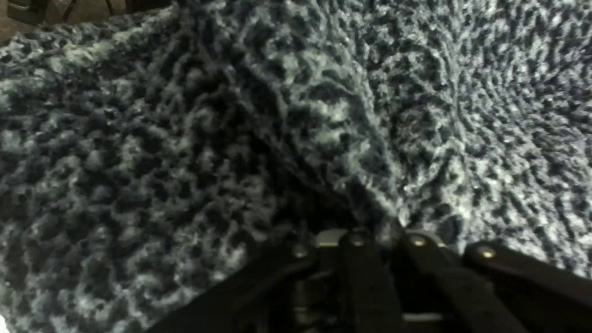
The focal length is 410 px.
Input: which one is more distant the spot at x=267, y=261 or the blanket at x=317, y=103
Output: the blanket at x=317, y=103
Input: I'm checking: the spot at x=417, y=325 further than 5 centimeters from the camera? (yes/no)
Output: yes
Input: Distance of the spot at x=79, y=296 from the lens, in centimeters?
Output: 16.9 centimeters
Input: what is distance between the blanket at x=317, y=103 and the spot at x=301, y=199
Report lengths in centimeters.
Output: 4.9 centimeters
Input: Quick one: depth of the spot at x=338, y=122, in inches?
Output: 5.7 inches
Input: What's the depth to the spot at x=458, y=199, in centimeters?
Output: 16.6 centimeters
